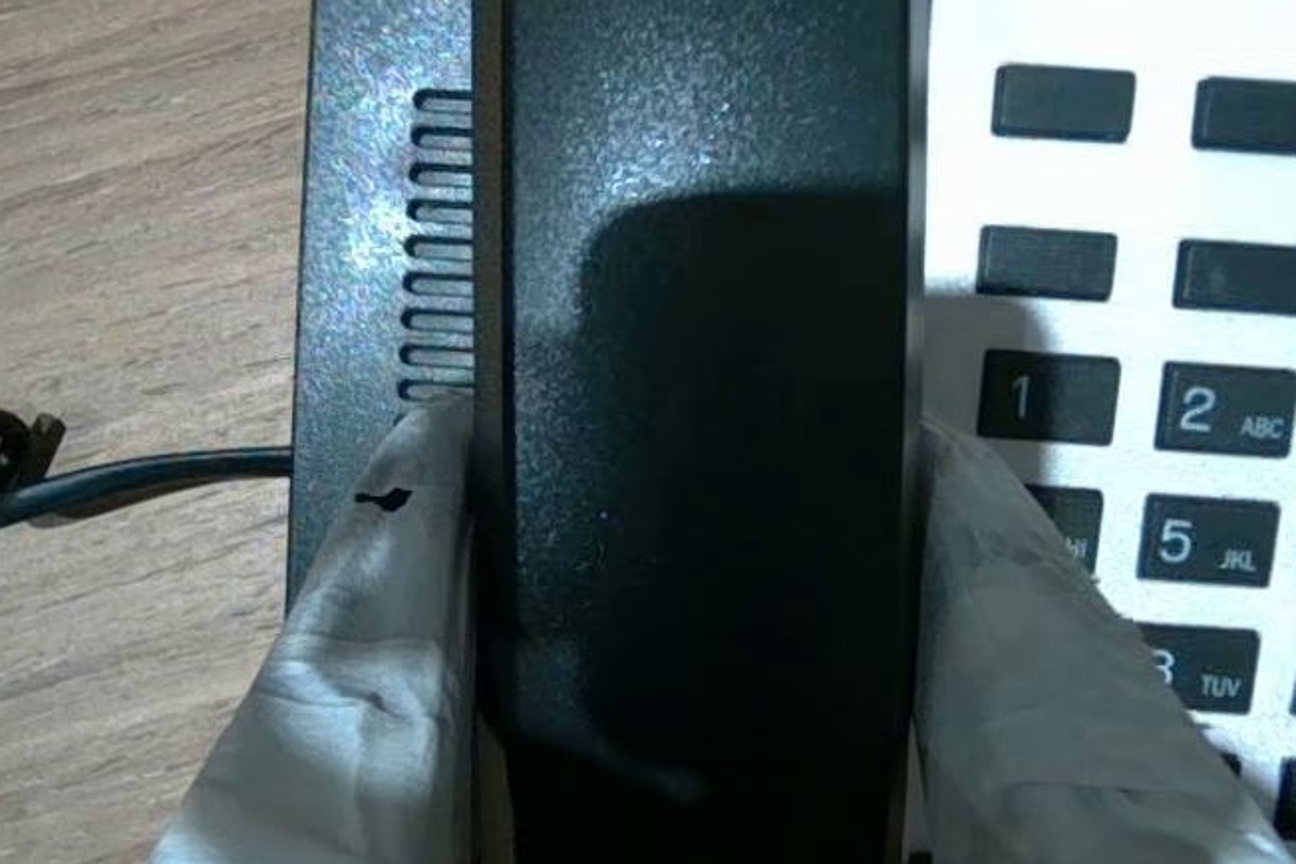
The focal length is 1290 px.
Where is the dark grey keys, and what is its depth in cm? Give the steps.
Pixel: (1207, 539)
Edge pixels: (1141, 536), (1274, 546)
Apparent size = √((1274 - 1141)² + (546 - 536)²) = 133 px
Real size ≈ 1.5 cm
Distance = focal length · real size / apparent size = 1290 · 1.5 / 133 = 14.5 cm
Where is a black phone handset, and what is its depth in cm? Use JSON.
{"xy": [698, 275], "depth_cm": 11.3}
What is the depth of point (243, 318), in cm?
18.9
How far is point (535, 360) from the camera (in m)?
0.12
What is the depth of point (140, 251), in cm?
19.0
